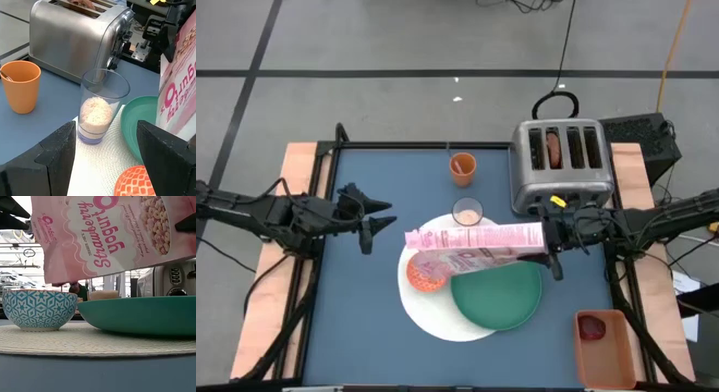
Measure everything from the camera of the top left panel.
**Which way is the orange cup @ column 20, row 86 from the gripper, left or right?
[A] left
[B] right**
A

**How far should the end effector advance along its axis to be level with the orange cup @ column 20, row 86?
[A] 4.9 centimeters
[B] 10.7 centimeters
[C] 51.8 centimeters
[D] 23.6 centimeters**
D

